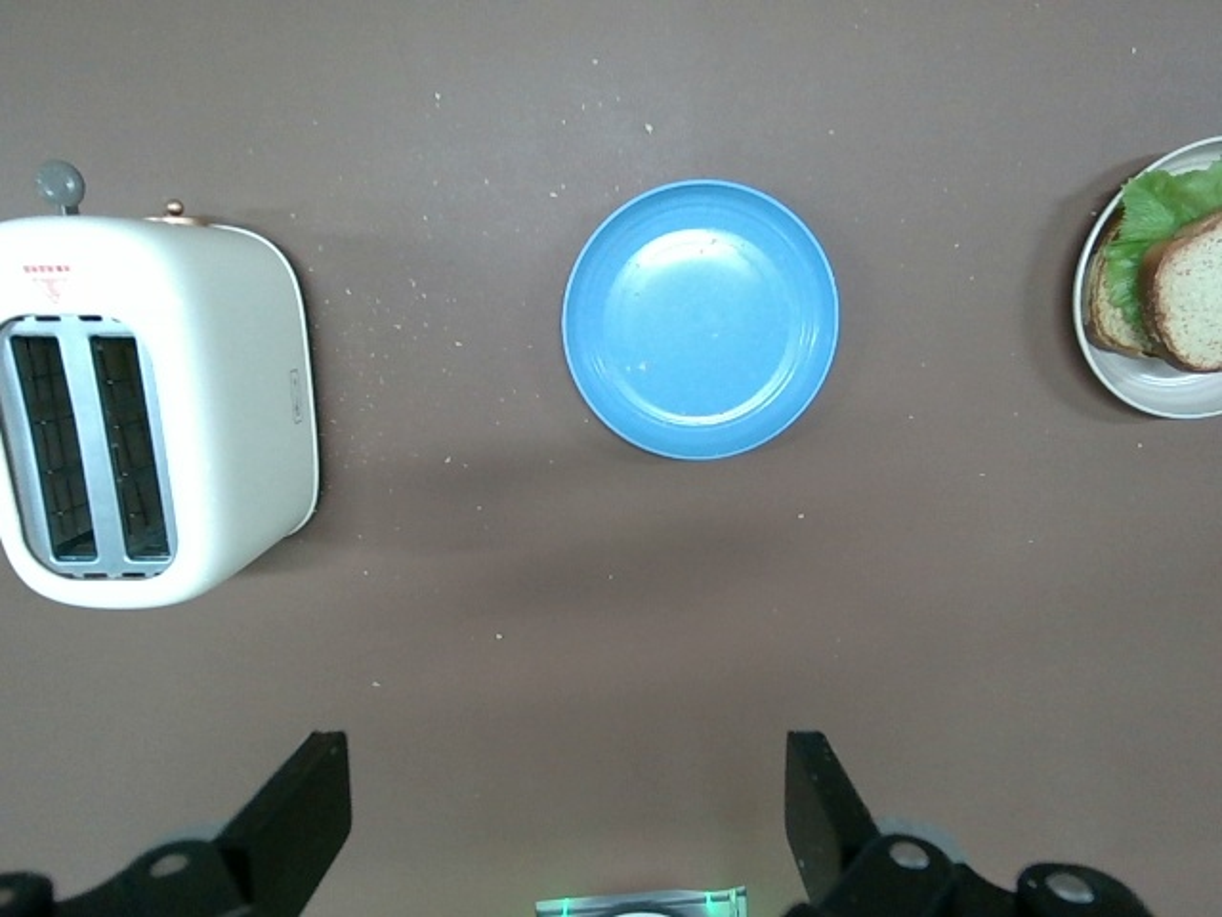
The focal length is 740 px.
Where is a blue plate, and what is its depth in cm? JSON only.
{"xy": [701, 318], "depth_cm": 54.8}
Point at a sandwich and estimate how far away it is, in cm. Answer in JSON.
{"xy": [1161, 287], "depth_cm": 49.6}
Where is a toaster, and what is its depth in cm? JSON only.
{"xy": [149, 407], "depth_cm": 40.0}
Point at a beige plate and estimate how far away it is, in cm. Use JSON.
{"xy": [1169, 388], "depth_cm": 56.2}
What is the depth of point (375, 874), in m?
0.669
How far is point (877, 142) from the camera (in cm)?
52.6
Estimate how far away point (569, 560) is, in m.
0.599
